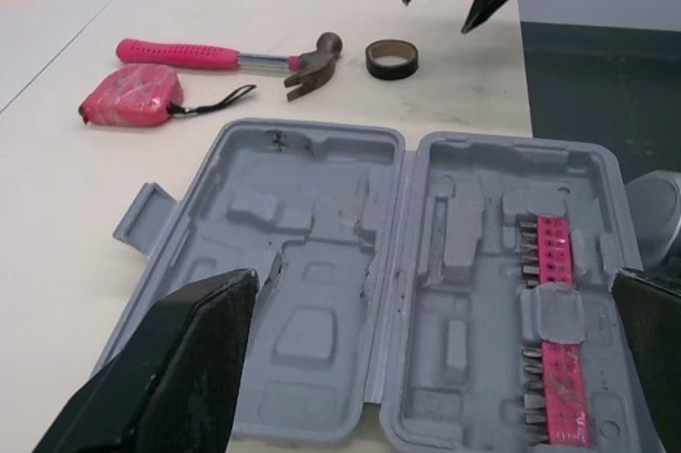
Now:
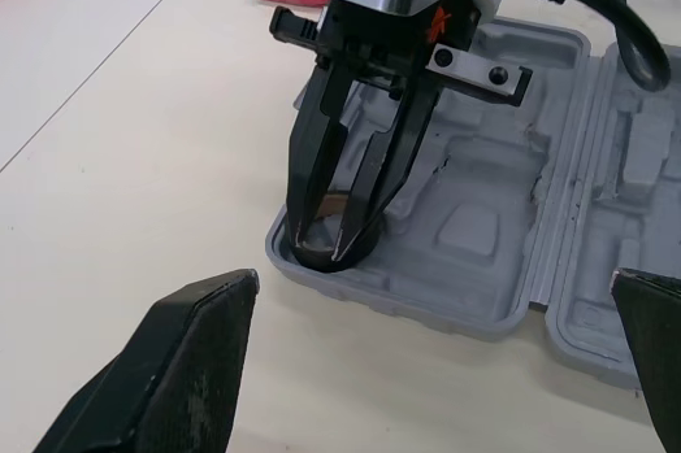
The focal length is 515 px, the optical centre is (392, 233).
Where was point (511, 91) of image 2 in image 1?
moved
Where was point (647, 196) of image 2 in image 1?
[469, 275]
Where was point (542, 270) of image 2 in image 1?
[376, 367]
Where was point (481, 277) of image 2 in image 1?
[320, 382]
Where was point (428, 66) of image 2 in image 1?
moved
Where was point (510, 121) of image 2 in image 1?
[338, 220]
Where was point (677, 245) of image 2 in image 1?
[499, 319]
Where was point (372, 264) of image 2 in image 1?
hidden
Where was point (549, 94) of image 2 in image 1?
[372, 189]
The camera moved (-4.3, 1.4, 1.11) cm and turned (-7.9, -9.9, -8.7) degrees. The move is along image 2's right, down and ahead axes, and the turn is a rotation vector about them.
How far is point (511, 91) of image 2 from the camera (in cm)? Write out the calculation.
Same point in image 1: it moved, so can't triangulate
Depth ≈ 17.9 cm
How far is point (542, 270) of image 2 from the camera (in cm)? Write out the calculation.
Same point in image 1: (376, 367)
Lens distortion: small
Corrected for the turn = (376, 367) rotated by (7.9, 9.9, 8.7) degrees = (450, 297)
Shift in x = 450 − 542 = -92 px
Pixels from centre = 450 − 392 = 58 px
Depth = (focal length × move right − pixels from centre × move ahead) / shift = (515 × (-4.3) − 58 × 1.11) / (-92) = (-2214.5 − 64.38) / (-92) = -2278.88 / (-92) = 24.8 cm
